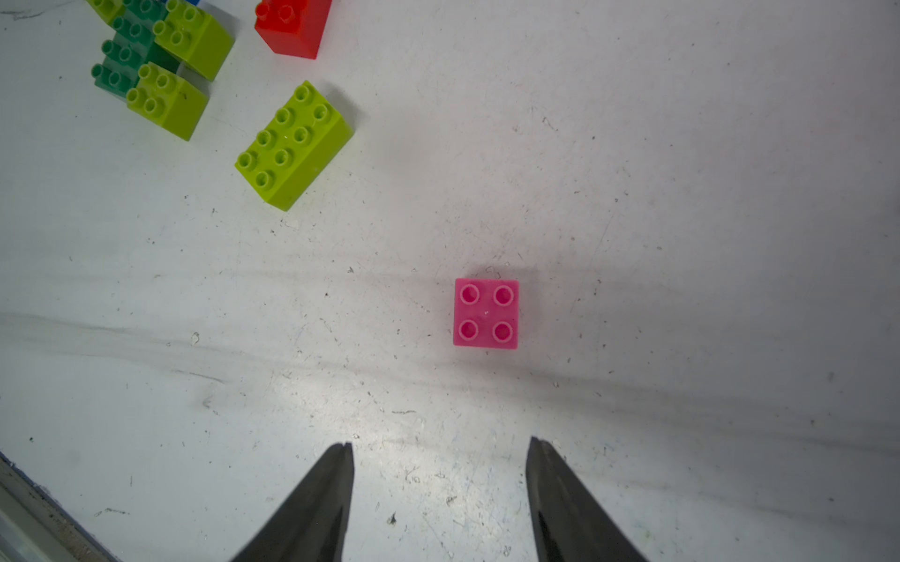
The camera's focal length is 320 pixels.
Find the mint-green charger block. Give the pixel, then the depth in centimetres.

This photo doesn't show any mint-green charger block.

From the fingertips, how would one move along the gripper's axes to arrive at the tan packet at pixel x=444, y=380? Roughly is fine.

No tan packet in view, so I can't say.

